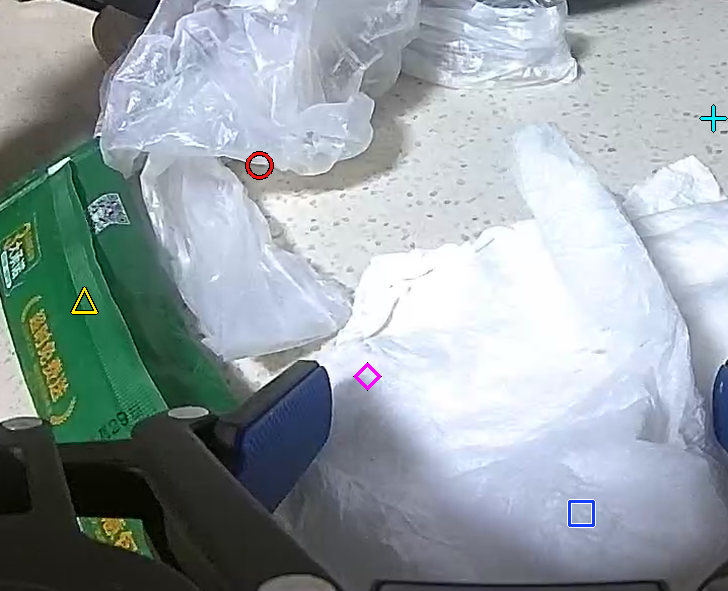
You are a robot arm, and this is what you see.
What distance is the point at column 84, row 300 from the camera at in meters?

Approximately 0.197 m.

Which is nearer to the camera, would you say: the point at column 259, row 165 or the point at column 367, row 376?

The point at column 367, row 376.

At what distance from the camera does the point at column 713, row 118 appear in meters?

Approximately 0.217 m.

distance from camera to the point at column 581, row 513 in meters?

Approximately 0.138 m.

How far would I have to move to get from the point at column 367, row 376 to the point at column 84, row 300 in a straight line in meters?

Approximately 0.084 m.

